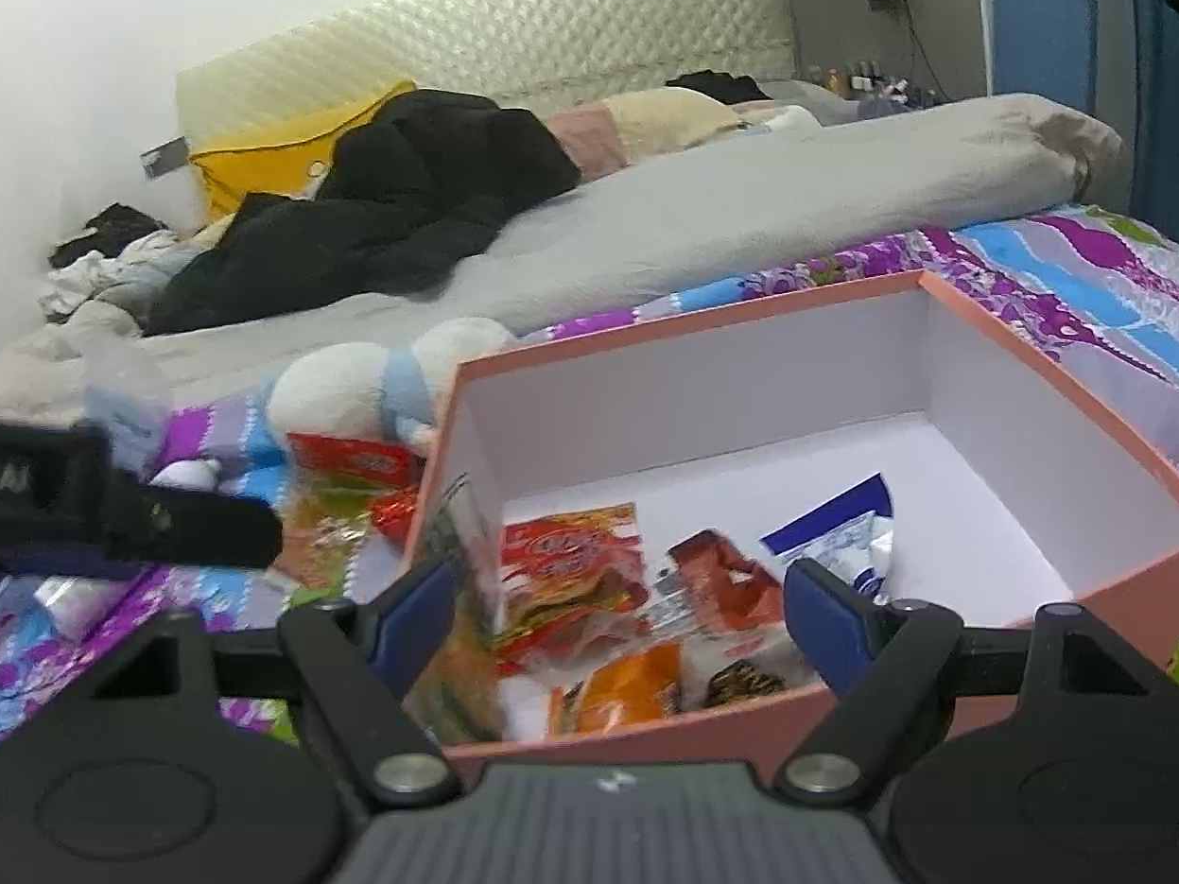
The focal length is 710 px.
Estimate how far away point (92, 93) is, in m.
1.592
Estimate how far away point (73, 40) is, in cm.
148.8
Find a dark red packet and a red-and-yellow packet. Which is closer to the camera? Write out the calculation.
Dark red packet: pixel (727, 589), depth ≈ 35.1 cm
Red-and-yellow packet: pixel (576, 564), depth ≈ 42.0 cm
Compare the depths: 35.1 < 42.0
Closer to the camera: dark red packet
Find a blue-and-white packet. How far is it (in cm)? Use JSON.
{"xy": [845, 541], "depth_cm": 35.8}
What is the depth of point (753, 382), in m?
0.491
